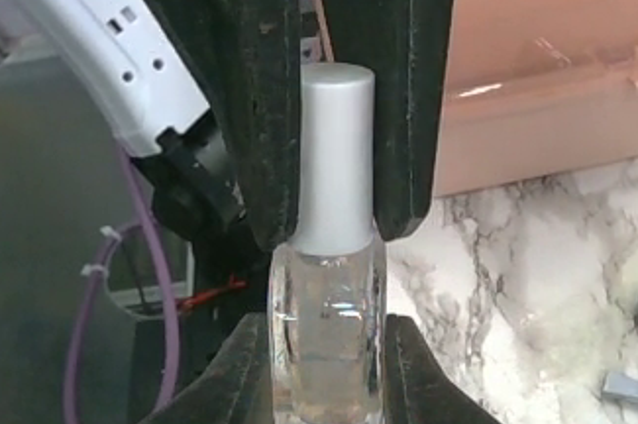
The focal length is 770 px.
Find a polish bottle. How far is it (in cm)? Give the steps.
Pixel: (326, 295)
Edge pixels: (273, 256), (383, 256)
Size in the image = 383 − 273 = 110 px
True size ≈ 1.9 cm
Depth = focal length × true size / size in the image = 770 × 1.9 / 110 = 13.3 cm
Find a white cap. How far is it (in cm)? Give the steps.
Pixel: (338, 93)
Edge pixels: (332, 63), (332, 256)
Size in the image = 256 − 63 = 193 px
True size ≈ 3.2 cm
Depth = focal length × true size / size in the image = 770 × 3.2 / 193 = 12.8 cm
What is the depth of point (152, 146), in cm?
43.4
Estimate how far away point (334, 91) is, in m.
0.121
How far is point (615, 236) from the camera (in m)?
0.536
